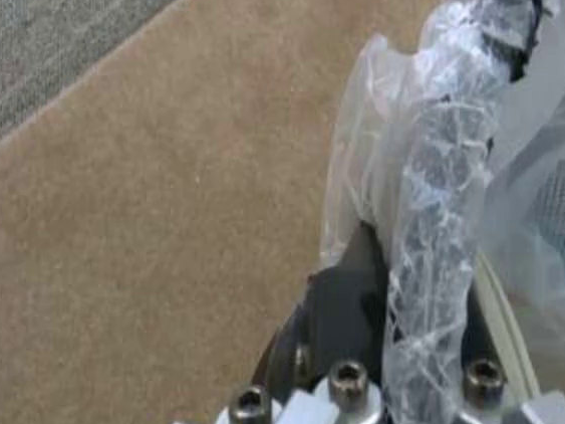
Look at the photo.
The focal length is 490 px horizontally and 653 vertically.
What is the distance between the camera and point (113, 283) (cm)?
45.2 cm
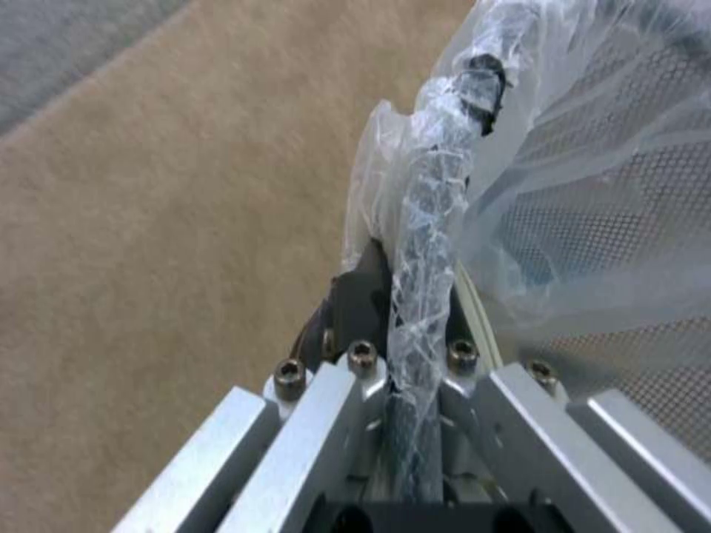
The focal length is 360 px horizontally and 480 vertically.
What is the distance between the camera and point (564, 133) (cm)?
18.1 cm
